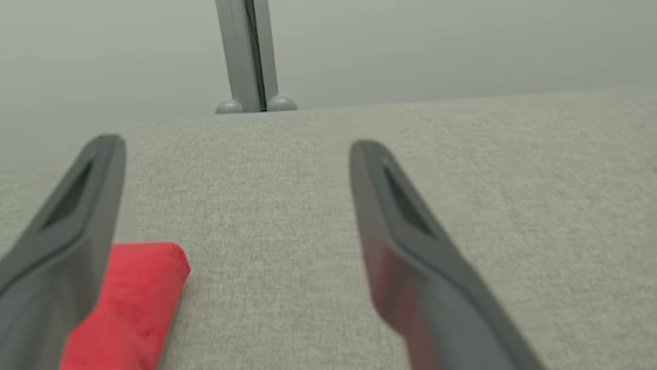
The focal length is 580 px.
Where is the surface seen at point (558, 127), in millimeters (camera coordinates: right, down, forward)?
(154, -41, 411)

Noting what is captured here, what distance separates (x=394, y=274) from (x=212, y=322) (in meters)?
0.19

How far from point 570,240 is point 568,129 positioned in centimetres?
12.7

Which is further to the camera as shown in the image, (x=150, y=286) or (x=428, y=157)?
(x=428, y=157)

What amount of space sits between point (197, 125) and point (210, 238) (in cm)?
16.3

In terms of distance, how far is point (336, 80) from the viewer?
0.75 meters

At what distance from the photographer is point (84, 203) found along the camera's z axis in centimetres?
8.4

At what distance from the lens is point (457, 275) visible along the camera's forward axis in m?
0.08

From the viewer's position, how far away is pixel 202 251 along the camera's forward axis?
304mm

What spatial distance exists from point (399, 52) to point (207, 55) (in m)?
0.25

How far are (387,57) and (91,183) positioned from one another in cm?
67.4

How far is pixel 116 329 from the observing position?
219mm

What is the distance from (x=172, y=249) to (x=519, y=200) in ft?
0.62

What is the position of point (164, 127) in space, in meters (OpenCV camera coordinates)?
(-0.134, -0.048, 0.453)

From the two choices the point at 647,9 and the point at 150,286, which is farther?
the point at 647,9

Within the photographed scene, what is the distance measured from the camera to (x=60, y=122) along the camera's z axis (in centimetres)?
78.2

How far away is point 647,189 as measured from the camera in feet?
1.12

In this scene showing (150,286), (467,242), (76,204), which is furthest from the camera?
(467,242)

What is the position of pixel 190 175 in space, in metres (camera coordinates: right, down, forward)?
(-0.092, -0.007, 0.372)

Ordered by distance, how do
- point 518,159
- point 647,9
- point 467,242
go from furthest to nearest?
point 647,9
point 518,159
point 467,242

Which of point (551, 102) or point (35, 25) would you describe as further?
point (35, 25)

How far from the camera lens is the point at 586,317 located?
0.868 feet

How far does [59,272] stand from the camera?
7.5 centimetres
